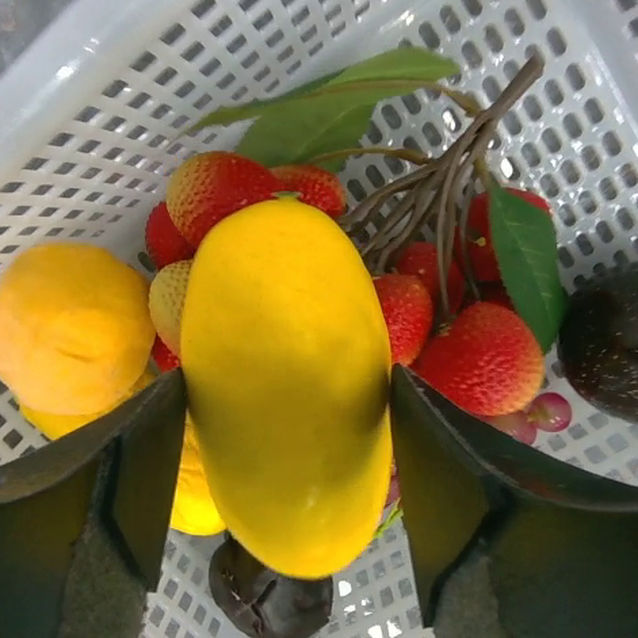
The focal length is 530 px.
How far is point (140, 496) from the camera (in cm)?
10.3
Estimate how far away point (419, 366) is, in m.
0.190
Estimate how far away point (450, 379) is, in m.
0.182
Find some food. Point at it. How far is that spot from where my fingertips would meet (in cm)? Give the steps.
Where the fingertips would meet: pixel (287, 381), depth ≈ 14.9 cm
Food: pixel (283, 343), depth ≈ 12.9 cm
Forward = object depth − fingertip depth = 12.9 − 14.9 = -2.0 cm
Right of the fingertips ≈ -0.1 cm
Down from the fingertips ≈ -1.2 cm
Straight-line distance = √(forward² + right² + down²) = √((-2.0)² + (-0.1)² + (-1.2)²) = 2.3 cm
